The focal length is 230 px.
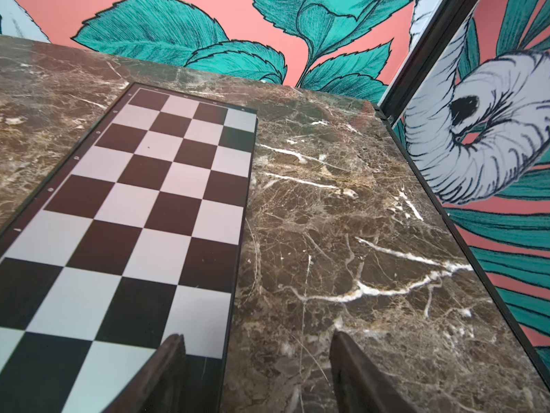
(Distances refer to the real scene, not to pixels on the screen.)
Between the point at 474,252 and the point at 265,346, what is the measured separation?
0.315 metres

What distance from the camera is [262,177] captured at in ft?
0.800

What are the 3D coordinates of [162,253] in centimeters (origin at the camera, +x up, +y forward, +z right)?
(-2.8, 13.8, -7.1)

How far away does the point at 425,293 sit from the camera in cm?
20.8

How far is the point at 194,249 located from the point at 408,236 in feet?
0.691

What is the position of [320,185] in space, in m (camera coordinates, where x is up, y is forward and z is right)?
(0.021, 0.259, 0.049)

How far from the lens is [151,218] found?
0.495 ft

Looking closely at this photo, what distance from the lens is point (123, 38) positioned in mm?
348

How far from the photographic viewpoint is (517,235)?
28.3 centimetres

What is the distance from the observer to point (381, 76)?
17.58 inches

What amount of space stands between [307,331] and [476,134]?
346 millimetres

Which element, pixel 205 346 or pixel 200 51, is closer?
pixel 205 346

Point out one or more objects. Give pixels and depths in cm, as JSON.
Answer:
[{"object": "chessboard", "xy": [148, 200], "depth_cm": 15.8}]

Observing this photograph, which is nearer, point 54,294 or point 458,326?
point 54,294

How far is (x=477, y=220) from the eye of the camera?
0.323 meters

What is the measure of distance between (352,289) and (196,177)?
151 mm

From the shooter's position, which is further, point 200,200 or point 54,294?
point 200,200

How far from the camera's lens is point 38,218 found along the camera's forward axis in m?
0.130
